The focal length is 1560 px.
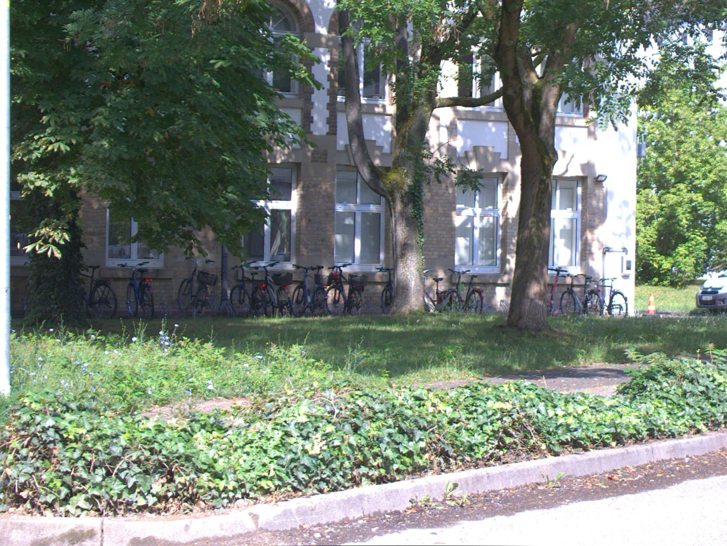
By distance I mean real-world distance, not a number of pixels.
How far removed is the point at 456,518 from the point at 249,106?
12.5 meters

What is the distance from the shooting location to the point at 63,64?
17873mm

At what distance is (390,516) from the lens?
8105 millimetres

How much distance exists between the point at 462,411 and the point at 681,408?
8.48 ft

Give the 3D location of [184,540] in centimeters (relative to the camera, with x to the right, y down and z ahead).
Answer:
(-82, 122, 720)

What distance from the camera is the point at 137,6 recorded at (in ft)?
51.9

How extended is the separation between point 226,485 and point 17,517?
3.30ft

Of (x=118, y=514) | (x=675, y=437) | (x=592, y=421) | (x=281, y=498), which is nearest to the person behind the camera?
(x=118, y=514)

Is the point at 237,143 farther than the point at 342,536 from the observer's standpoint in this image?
Yes

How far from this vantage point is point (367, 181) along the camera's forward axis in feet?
114

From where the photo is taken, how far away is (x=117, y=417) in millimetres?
7581

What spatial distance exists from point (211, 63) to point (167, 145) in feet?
10.7

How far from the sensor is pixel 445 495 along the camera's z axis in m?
8.57

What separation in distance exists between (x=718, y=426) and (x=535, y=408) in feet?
7.66

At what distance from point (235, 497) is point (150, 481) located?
0.44 metres

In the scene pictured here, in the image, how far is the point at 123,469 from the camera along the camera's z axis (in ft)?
24.4

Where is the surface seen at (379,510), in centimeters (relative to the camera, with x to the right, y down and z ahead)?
(8, 123, 814)

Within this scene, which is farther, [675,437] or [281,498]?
[675,437]

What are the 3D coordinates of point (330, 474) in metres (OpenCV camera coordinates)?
(-0.17, 1.05, 8.17)

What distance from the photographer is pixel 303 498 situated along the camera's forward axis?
7849 millimetres

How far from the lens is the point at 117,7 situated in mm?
16215

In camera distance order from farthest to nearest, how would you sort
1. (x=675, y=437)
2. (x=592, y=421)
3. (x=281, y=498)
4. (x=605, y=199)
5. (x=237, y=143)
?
1. (x=605, y=199)
2. (x=237, y=143)
3. (x=675, y=437)
4. (x=592, y=421)
5. (x=281, y=498)

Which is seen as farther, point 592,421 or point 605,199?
point 605,199
